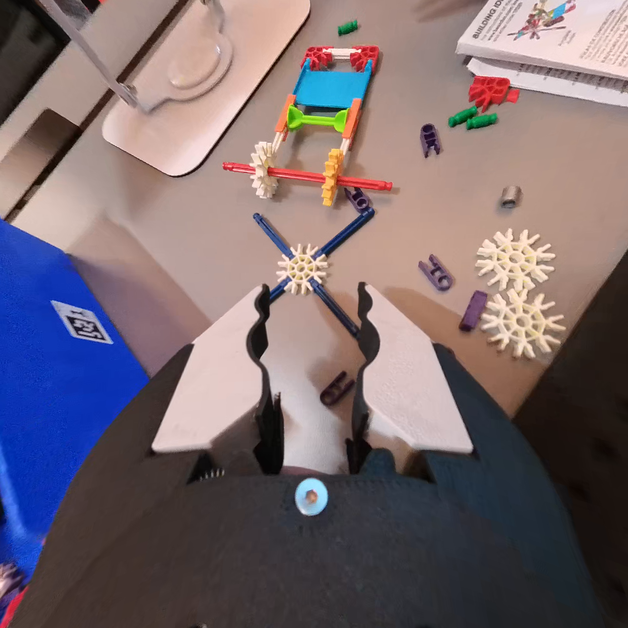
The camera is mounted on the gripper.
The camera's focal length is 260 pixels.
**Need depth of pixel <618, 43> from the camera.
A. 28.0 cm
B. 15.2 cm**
B

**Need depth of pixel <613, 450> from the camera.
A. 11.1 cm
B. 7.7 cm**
A

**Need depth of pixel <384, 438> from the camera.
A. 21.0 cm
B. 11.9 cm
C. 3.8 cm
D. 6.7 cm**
D

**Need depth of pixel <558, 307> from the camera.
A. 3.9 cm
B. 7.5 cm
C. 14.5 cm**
C

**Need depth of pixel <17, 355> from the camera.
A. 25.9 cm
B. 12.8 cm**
B

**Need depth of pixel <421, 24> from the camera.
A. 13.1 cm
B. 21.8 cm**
B

